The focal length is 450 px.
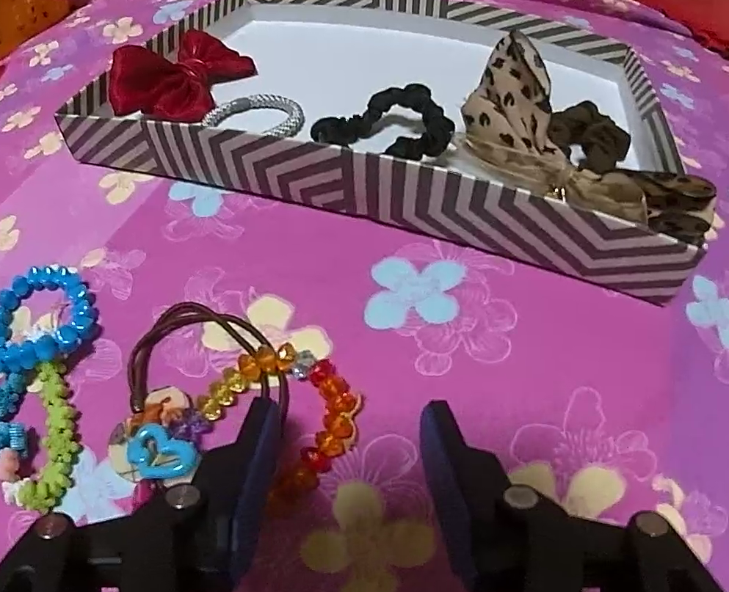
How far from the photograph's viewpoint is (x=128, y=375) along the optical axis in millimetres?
146

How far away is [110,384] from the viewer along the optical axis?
0.144 meters

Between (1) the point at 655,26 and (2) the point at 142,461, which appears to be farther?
(1) the point at 655,26

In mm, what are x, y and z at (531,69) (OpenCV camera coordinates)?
(79, -105, 179)

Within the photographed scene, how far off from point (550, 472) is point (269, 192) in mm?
159

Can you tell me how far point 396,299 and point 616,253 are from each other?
0.287 feet

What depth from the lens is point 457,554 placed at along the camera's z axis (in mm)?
76

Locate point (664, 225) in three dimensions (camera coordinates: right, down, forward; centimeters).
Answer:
(12.2, -2.8, 15.1)

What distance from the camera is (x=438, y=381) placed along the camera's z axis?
14.7 cm

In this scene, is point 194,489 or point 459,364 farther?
point 459,364

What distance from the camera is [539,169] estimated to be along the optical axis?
0.609 ft

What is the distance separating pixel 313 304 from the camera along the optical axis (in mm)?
166

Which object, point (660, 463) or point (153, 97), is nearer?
point (660, 463)

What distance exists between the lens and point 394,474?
12.9 centimetres

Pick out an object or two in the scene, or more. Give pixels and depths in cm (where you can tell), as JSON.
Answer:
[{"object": "brown hair tie", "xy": [189, 337]}, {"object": "red bow", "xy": [178, 77], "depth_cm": 24.0}, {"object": "orange bead bracelet", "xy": [332, 420]}, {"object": "striped tray", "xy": [365, 169], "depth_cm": 16.4}]

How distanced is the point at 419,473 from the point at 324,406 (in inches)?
1.45

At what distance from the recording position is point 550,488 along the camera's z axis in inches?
4.88

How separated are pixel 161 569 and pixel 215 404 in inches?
3.21
